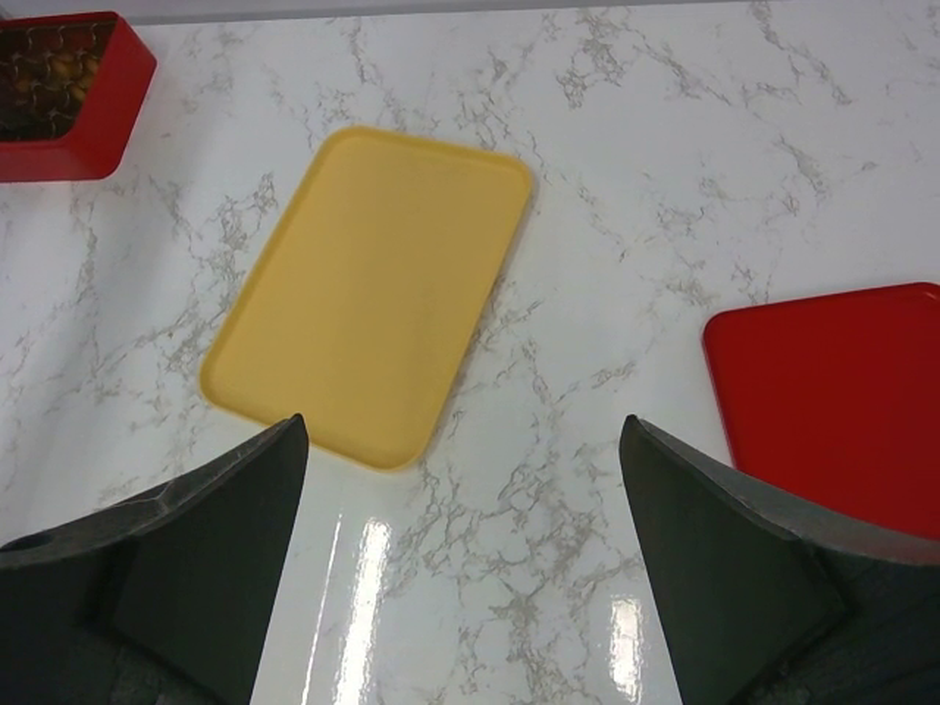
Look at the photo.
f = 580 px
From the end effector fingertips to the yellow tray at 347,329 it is 370 millimeters.
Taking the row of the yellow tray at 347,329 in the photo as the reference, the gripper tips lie below it.
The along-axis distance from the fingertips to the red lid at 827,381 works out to 173 millimeters.
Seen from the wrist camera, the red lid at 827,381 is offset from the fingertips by 267 millimeters right.
